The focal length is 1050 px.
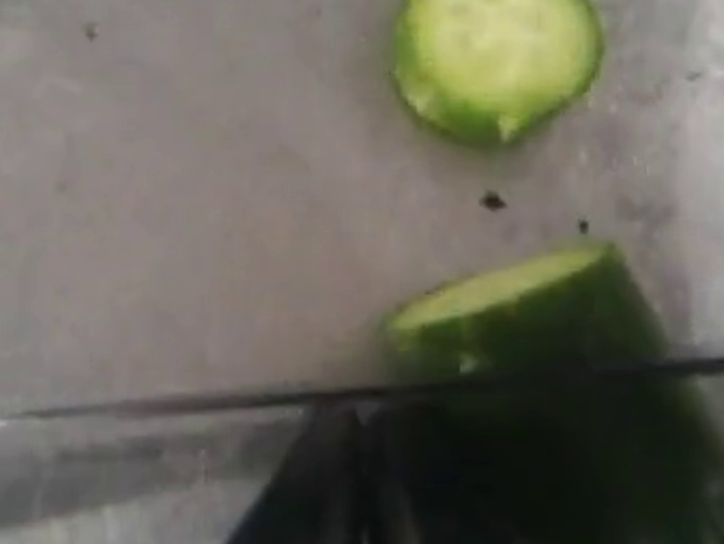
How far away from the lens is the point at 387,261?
13.7 cm

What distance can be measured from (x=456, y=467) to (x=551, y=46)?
6.5cm

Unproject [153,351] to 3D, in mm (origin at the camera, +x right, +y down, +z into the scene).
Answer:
(-25, 9, 127)

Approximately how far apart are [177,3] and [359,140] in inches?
1.20

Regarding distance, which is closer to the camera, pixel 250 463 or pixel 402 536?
pixel 402 536

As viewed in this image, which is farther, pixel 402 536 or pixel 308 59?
pixel 308 59

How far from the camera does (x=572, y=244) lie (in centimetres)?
14.4

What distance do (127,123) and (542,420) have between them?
6.3cm

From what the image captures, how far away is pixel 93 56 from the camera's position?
13.4cm

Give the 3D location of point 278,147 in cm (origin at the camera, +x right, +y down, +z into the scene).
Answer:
(-1.1, -1.6, 13.7)

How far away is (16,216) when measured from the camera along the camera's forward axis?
127 mm

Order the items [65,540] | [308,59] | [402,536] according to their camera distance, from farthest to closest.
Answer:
[308,59] > [65,540] > [402,536]

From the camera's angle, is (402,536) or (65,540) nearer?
(402,536)

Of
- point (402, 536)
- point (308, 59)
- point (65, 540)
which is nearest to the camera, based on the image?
point (402, 536)

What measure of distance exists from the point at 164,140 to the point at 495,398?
0.052 meters

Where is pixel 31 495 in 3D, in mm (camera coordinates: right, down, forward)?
(-37, 25, 120)

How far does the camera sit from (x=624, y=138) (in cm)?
15.0

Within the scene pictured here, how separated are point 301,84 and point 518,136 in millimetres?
30

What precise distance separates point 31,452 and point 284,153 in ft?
0.157

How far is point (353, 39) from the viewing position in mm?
144

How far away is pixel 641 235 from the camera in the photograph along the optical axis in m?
0.147

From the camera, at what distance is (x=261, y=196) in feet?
0.444

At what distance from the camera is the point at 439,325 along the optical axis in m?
0.122
